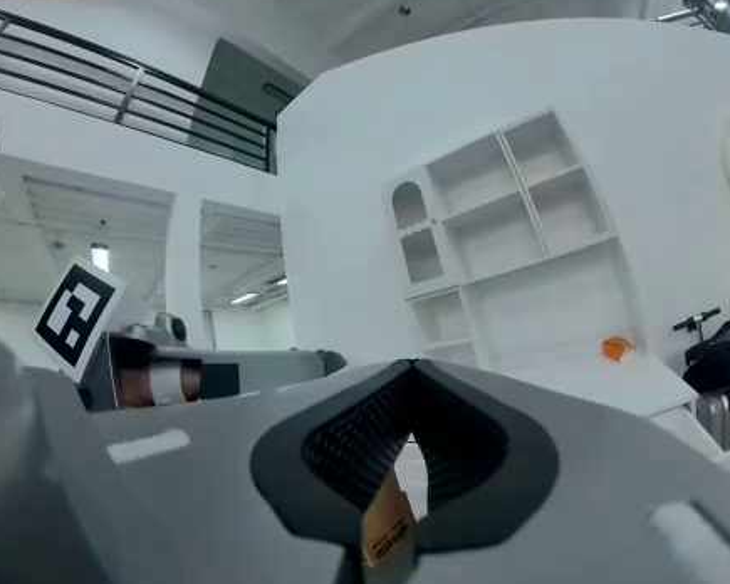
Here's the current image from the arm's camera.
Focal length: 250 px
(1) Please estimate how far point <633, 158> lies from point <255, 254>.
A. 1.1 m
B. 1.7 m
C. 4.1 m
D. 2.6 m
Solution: C
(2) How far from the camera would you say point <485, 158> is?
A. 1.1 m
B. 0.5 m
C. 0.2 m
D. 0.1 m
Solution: A
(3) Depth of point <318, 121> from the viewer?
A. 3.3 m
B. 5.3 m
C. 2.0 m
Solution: C
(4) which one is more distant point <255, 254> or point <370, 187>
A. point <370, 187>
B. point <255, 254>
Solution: B
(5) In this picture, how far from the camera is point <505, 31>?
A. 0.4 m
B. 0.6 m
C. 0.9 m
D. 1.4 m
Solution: C
